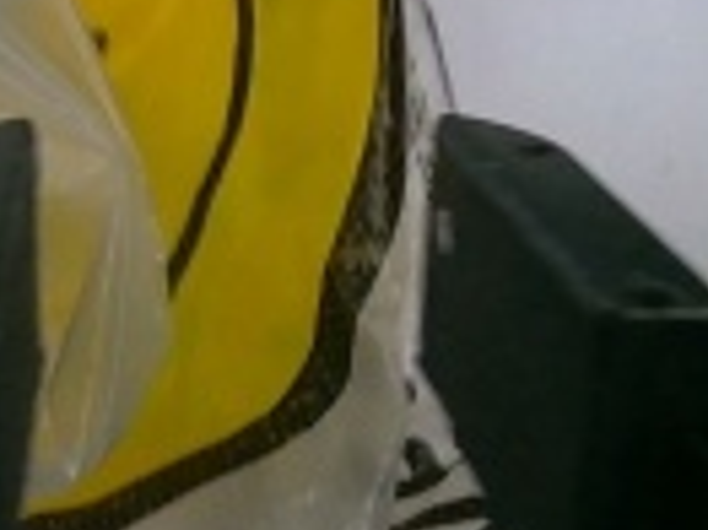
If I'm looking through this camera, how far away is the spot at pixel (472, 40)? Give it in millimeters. 225 mm or so.
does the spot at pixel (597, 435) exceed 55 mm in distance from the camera yes
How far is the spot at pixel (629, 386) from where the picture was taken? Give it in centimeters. Maybe 7.5 cm.
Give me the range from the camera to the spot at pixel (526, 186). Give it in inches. I'd say 3.5 in.
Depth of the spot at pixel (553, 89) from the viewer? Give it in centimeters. 22.0 cm.
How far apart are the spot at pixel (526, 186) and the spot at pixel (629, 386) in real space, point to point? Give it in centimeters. About 2.0 cm.
